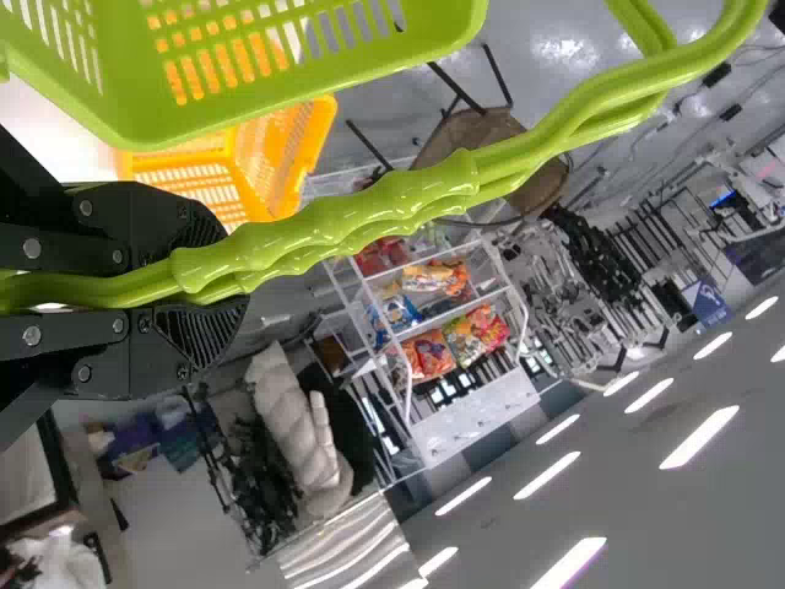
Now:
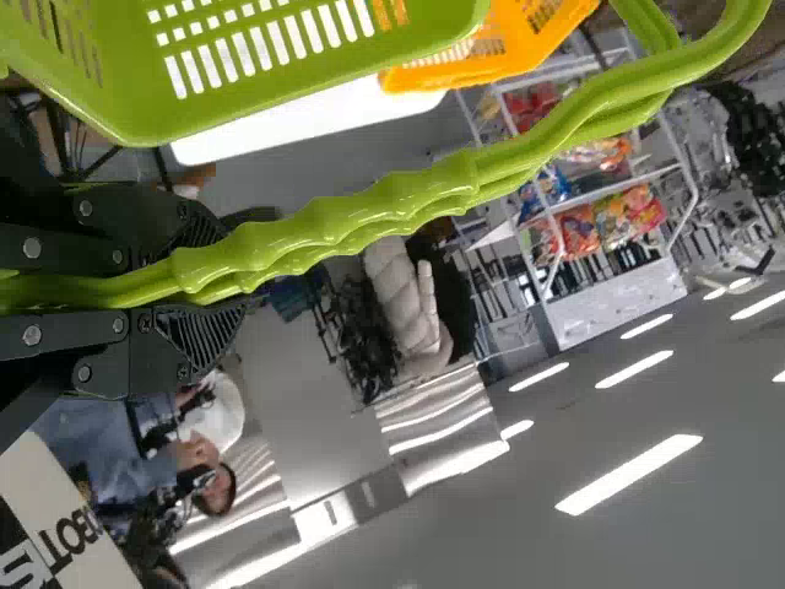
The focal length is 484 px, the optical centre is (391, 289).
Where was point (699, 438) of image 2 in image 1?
[604, 539]
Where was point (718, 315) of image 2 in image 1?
[614, 411]
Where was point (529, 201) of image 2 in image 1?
[381, 331]
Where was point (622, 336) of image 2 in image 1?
[537, 443]
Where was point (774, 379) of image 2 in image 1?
[660, 467]
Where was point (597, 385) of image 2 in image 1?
[516, 497]
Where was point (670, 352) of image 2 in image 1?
[577, 453]
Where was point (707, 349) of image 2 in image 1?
[607, 445]
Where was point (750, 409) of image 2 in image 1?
[644, 500]
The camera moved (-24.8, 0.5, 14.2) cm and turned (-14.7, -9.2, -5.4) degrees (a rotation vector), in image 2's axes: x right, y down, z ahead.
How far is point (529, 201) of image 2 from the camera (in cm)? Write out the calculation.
Same point in image 1: (381, 331)
Lens distortion: small
With the camera's turn undone = (381, 331) rotated by (14.7, 9.2, 5.4) degrees = (462, 208)
Shift in x = 462 − 529 = -67 px
Pixels from centre = 462 − 391 = 71 px
Depth = (focal length × move right − pixels from centre × move ahead) / shift = (484 × (-24.8) − 71 × 14.2) / (-67) = (-12003.2 − 1008.2) / (-67) = -13011.4 / (-67) = 194.2 cm
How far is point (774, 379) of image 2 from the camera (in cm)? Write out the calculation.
Same point in image 1: (660, 467)
Lens distortion: small
With the camera's turn undone = (660, 467) rotated by (14.7, 9.2, 5.4) degrees = (735, 375)
Shift in x = 735 − 774 = -39 px
Pixels from centre = 735 − 391 = 344 px
Depth = (focal length × move right − pixels from centre × move ahead) / shift = (484 × (-24.8) − 344 × 14.2) / (-39) = (-12003.2 − 4884.8) / (-39) = -16888 / (-39) = 433.0 cm
